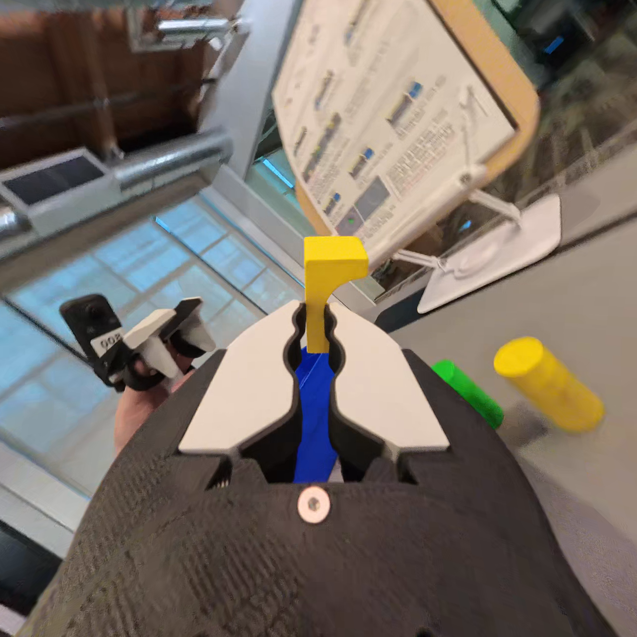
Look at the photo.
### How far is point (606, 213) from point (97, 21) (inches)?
136in

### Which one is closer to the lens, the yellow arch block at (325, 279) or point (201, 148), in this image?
the yellow arch block at (325, 279)

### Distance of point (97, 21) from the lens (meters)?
2.06m

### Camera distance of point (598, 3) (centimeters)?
382cm

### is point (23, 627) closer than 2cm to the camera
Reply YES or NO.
NO

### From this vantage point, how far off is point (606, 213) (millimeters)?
294mm

